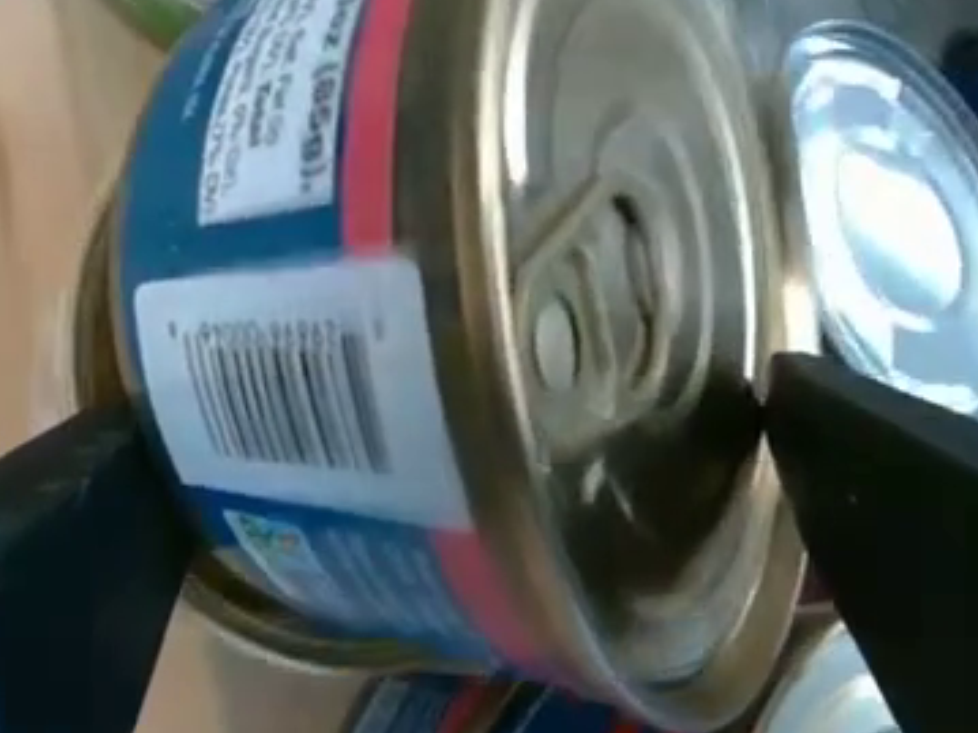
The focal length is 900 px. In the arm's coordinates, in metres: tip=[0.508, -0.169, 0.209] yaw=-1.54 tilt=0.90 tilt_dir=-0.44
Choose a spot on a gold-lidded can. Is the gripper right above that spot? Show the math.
Gold-lidded can: pixel (450, 282)
Spot straight below the gripper: (484, 410)
Offset right in the image ≈ -0.029 m
Offset up in the image ≈ -0.002 m
Image right, in the arm's axes = (cos(yaw), sin(yaw)) = (cos(-1.54), sin(-1.54)) = (0.031, -1.000)
Image up, in the arm's axes = (-sin(yaw), cos(yaw)) = (1.000, 0.031)
Move = offset right · image right + offset up · image up = -0.029 · (0.031, -1.000) + (-0.002) · (1.000, 0.031) = (-0.003, 0.029) m
Goal = tip + move = (0.508, -0.169) + (-0.003, 0.029) = (0.505, -0.140) m
Distance to move = √((-0.003)² + 0.029²) = 0.029 m
Lined up (within 0.02 m)? 0.029 ≥ 0.02, so no
